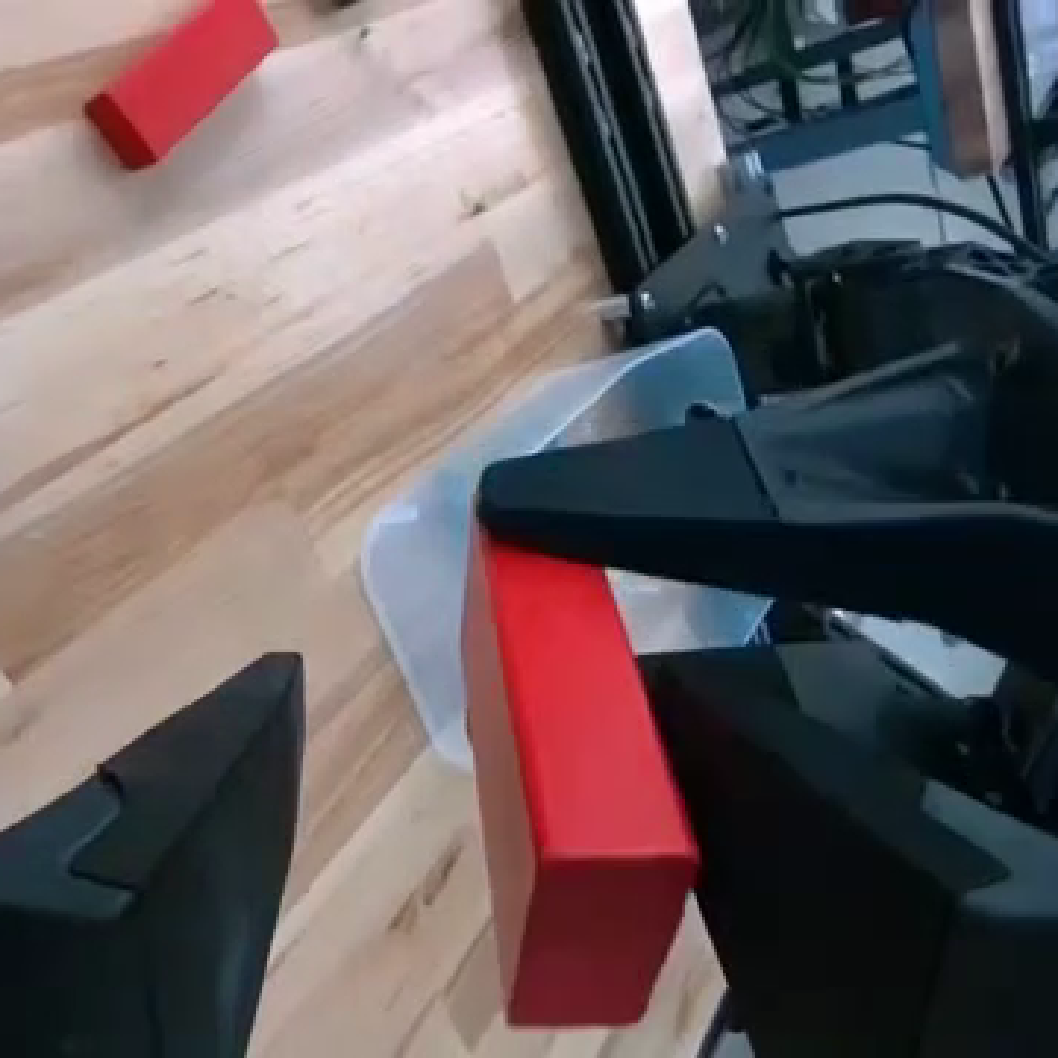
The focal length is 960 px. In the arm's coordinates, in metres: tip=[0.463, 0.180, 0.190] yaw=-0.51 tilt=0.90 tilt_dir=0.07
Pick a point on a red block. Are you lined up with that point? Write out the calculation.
Red block: pixel (565, 747)
Spot straight below the gripper: (496, 703)
Error right in the image ≈ -0.003 m
Error up in the image ≈ -0.004 m
Image right, in the arm's axes = (cos(yaw), sin(yaw)) = (cos(-0.51), sin(-0.51)) = (0.873, -0.488)
Image up, in the arm's axes = (-sin(yaw), cos(yaw)) = (0.488, 0.873)
Move = error right * image right + error up * image up = -0.003 * (0.873, -0.488) + (-0.004) * (0.488, 0.873) = (-0.005, -0.002) m
New position = tip + move = (0.463, 0.180) + (-0.005, -0.002) = (0.458, 0.178) m
Distance to move = sqrt((-0.005)^2 + (-0.002)^2) = 0.005 m
Lined up (within 0.02 m)? 0.005 < 0.02, so yes
